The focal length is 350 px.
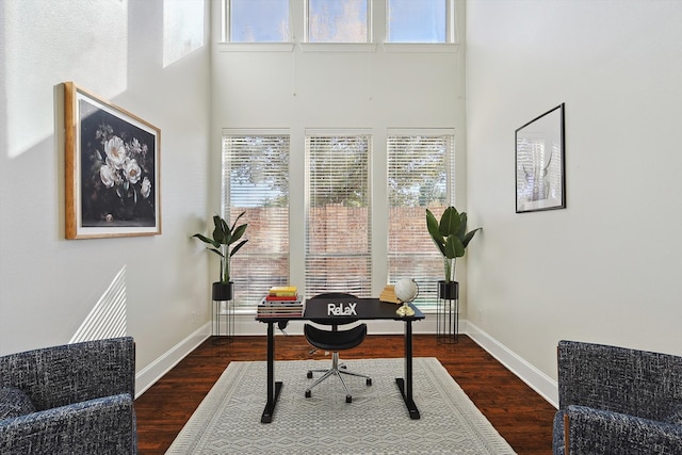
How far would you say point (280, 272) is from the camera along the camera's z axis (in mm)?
4617

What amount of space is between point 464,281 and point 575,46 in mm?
2913

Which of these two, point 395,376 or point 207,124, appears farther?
point 207,124

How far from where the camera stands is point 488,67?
12.8ft

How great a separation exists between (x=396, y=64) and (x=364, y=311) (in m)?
3.45

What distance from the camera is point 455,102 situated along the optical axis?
15.1 feet

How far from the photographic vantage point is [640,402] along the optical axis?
4.72 feet

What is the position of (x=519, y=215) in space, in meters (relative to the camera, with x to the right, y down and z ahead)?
(1.68, -0.11, 3.26)

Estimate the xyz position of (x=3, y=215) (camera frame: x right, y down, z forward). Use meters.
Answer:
(-1.70, -0.06, 1.74)

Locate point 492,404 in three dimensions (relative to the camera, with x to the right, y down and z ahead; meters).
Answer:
(1.18, 1.38, 2.69)

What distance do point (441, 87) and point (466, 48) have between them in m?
0.60

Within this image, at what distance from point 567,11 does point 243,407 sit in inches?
151

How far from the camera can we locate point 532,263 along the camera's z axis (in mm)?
3031

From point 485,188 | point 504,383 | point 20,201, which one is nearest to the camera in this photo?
point 20,201

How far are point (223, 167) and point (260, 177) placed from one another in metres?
0.51

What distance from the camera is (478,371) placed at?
3.33 meters

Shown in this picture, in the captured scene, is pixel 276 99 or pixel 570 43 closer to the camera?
pixel 570 43

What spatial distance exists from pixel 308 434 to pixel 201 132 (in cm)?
357

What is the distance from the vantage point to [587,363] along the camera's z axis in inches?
61.1

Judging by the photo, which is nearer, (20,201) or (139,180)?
(20,201)

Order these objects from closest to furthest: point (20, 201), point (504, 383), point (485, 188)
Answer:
point (20, 201) < point (504, 383) < point (485, 188)

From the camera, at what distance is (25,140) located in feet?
6.09

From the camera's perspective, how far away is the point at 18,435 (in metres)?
1.02
